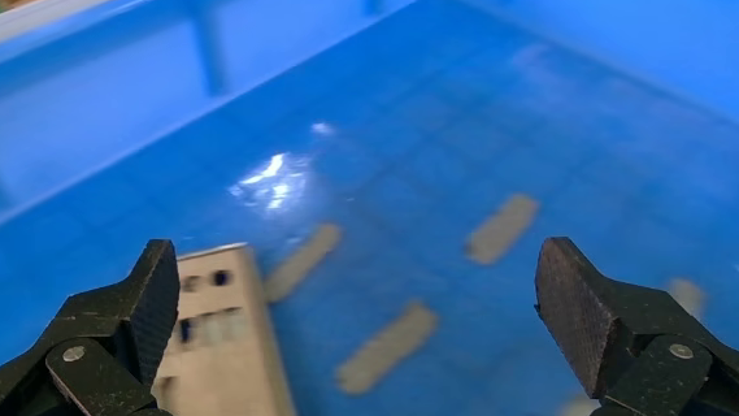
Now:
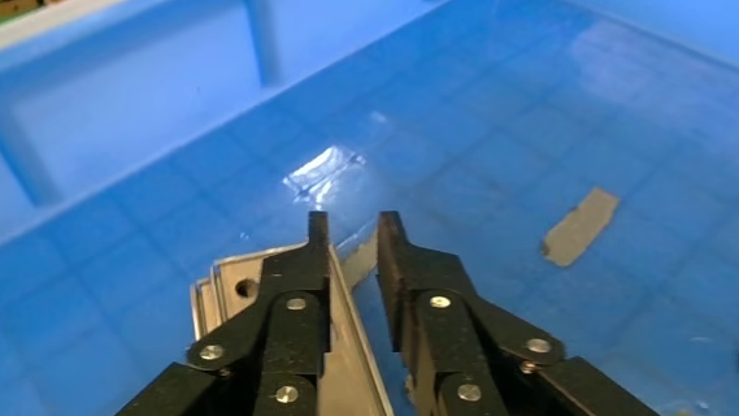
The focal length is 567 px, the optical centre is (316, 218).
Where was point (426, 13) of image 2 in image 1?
[368, 27]
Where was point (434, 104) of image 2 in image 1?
[373, 114]
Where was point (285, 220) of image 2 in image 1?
[229, 223]
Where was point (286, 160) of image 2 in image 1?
[233, 167]
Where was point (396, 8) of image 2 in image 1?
[340, 22]
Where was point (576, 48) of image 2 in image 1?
[506, 63]
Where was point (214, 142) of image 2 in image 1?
[163, 149]
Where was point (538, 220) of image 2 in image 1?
[465, 223]
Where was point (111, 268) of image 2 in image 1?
[60, 272]
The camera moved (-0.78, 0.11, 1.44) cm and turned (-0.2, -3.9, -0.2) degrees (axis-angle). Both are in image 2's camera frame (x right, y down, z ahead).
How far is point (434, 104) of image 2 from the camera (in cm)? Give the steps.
Match in image 1: (373, 114)
Lens distortion: small
Without the rotation = (373, 114) rotated by (0.2, 3.9, 0.2) degrees = (413, 111)
Parallax in x = 413 - 434 = -21 px
Pixels from centre = 413 - 316 = 97 px
Depth = (focal length * move right - pixels from centre * move ahead) / parallax = (567 * (-0.78) - 97 * 1.44) / (-21) = (-442.26 - 139.68) / (-21) = -581.94 / (-21) = 27.7 cm
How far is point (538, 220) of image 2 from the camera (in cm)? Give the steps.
Match in image 1: (465, 223)
Lens distortion: small
Without the rotation = (465, 223) rotated by (0.2, 3.9, 0.2) degrees = (507, 222)
Parallax in x = 507 - 538 = -31 px
Pixels from centre = 507 - 316 = 191 px
Depth = (focal length * move right - pixels from centre * move ahead) / parallax = (567 * (-0.78) - 191 * 1.44) / (-31) = (-442.26 - 275.04) / (-31) = -717.3 / (-31) = 23.1 cm
